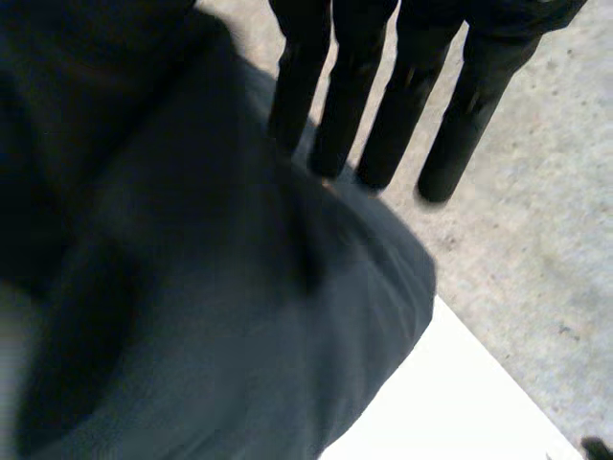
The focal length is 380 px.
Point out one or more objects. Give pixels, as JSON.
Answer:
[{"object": "cloth", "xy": [240, 317]}]

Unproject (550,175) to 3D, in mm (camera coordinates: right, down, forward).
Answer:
(366, -76, 555)

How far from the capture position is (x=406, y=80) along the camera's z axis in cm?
12.7

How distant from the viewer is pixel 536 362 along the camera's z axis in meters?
0.567

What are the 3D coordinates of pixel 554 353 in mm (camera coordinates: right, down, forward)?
(375, 188, 558)

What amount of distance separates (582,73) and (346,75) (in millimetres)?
586

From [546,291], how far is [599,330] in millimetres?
83

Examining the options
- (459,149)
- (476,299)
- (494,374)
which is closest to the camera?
(459,149)

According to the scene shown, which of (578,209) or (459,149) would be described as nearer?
(459,149)

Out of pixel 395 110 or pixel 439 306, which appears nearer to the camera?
pixel 395 110

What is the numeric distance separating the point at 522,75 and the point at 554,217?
0.717 feet

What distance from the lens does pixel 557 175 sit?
1.808 feet

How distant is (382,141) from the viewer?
140 millimetres

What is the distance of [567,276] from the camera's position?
0.549 metres

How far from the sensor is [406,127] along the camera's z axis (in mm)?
137

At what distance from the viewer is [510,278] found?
1.894ft

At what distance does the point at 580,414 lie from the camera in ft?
1.795

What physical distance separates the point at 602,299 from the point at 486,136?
0.288 metres
